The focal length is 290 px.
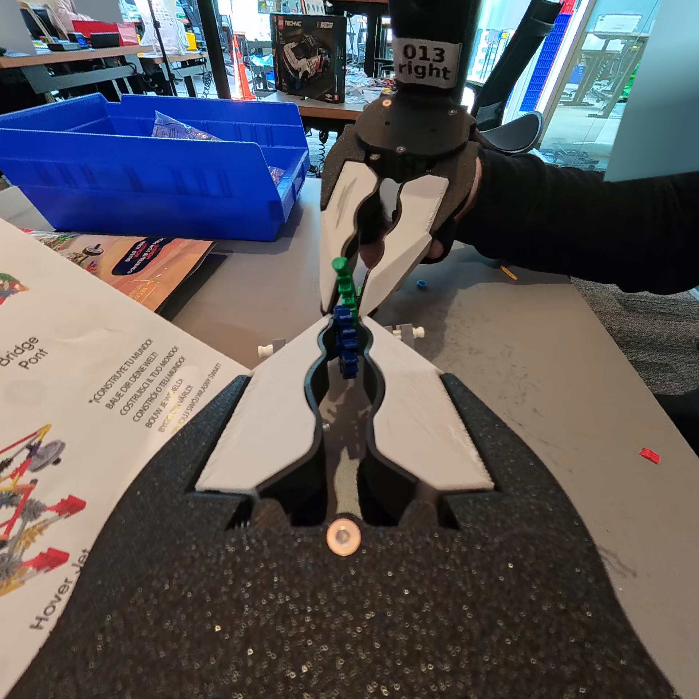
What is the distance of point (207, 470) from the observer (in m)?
0.066

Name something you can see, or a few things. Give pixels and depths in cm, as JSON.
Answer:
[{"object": "blue toothed connector", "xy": [346, 342], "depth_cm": 13.9}, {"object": "booklet", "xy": [151, 261], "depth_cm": 28.0}, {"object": "green toothed connector", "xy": [343, 283], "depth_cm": 14.3}, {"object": "blue bin", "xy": [151, 166], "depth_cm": 28.8}, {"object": "instruction sheet", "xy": [94, 378], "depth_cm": 8.3}, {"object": "grey table", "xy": [510, 378], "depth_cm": 22.7}]

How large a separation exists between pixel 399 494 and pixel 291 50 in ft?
6.205

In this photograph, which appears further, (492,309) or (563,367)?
(492,309)

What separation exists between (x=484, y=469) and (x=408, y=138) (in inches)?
7.74

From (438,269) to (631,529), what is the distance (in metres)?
0.258

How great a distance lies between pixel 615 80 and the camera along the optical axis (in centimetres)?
327.5

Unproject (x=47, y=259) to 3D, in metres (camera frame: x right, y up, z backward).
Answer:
(-0.090, 0.027, -0.088)

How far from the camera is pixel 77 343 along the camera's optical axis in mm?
84

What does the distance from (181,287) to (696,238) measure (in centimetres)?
46.3

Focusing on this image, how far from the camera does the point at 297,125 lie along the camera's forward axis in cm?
42.2

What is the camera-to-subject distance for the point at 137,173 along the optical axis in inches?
11.56

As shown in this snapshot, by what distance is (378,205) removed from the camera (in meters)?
0.193

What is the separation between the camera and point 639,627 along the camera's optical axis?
133mm

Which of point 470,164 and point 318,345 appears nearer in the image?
point 318,345

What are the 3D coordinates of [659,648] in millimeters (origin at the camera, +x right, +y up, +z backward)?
(136, -131, -128)

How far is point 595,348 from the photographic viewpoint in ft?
0.827

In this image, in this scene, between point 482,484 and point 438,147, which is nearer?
point 482,484
